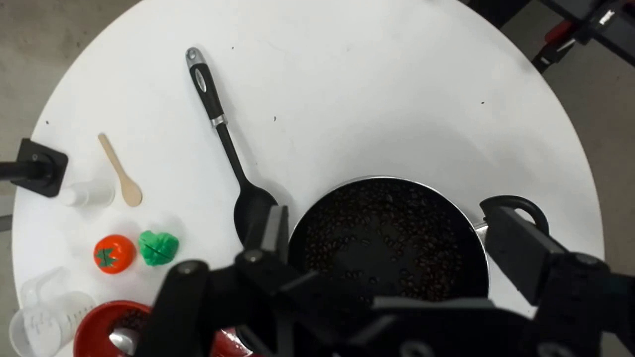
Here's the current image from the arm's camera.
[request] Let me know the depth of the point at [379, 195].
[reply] Roughly 527 millimetres.
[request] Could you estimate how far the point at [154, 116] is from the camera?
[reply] Maybe 574 millimetres.
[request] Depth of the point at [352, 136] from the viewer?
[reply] It's 539 millimetres away.
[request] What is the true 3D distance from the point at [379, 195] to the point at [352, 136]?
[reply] I get 96 millimetres.
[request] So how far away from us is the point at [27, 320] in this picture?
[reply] That's 517 millimetres.
